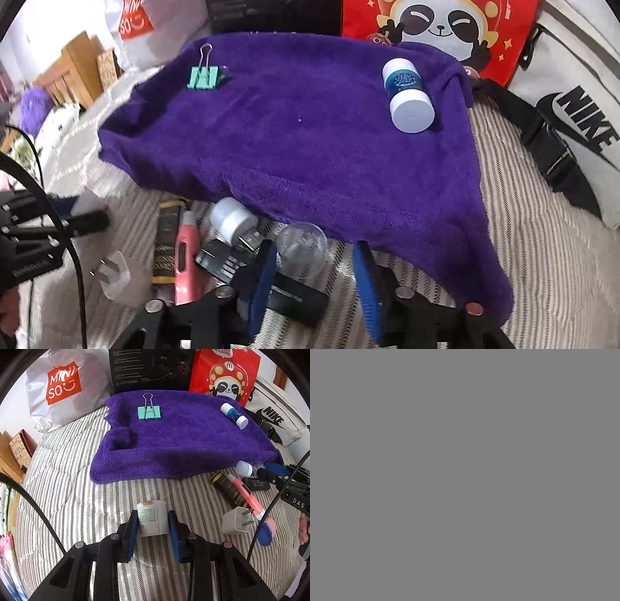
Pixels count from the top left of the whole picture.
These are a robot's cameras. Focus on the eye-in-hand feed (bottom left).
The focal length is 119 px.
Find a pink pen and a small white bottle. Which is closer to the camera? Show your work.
Pink pen: at (245, 495), depth ≈ 12.3 cm
Small white bottle: at (152, 518), depth ≈ 9.8 cm
Depths: 9.8 < 12.3
Answer: small white bottle
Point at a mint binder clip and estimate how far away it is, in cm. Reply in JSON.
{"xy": [149, 412], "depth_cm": 19.2}
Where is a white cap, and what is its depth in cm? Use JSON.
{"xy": [244, 468], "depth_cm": 13.7}
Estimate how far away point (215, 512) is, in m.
0.126
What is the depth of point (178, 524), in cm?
9.2
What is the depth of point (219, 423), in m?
0.209
